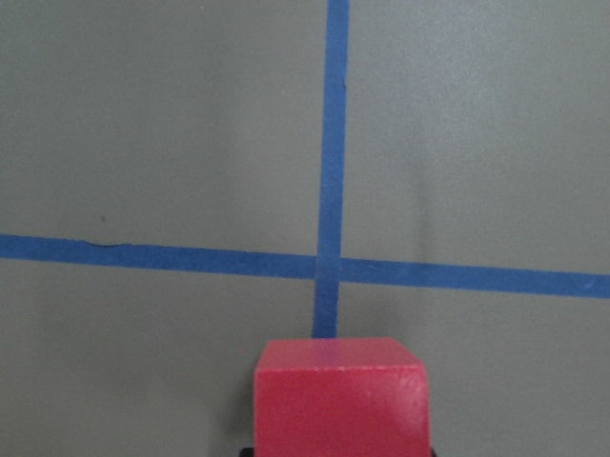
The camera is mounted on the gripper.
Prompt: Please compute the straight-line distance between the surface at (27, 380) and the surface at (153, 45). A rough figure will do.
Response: Straight line: 15 centimetres.

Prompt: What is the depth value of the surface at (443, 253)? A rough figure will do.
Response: I'd estimate 19 centimetres.

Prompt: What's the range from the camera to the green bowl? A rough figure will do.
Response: This photo doesn't show any green bowl.

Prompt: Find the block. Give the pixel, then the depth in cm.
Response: (337, 395), 13 centimetres

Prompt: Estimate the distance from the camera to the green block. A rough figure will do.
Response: I can't answer that: there isn't a green block in the photo.

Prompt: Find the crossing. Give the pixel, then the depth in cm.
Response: (326, 263), 19 centimetres

